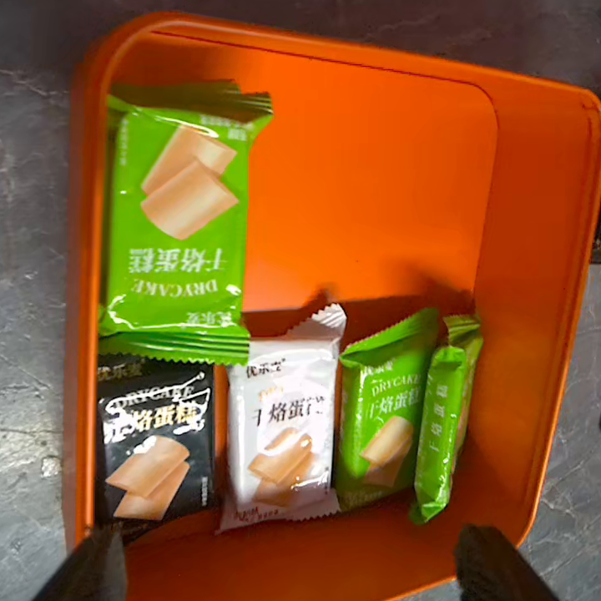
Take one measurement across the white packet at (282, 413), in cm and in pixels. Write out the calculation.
Real size: about 7.4 cm
Opposite edges: (278, 517), (286, 333)
Size in the image = sqrt((286 - 278)^2 + (517 - 333)^2) = 184 px
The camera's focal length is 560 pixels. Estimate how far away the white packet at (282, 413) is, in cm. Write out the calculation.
Distance = focal length * real size / size in the image = 560 * 7.4 / 184 = 22.5 cm
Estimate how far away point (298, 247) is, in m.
0.229
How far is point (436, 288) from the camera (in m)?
0.264
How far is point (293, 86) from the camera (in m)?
0.213
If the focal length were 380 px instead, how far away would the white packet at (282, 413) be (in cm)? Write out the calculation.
Distance = focal length * real size / size in the image = 380 * 7.4 / 184 = 15.3 cm
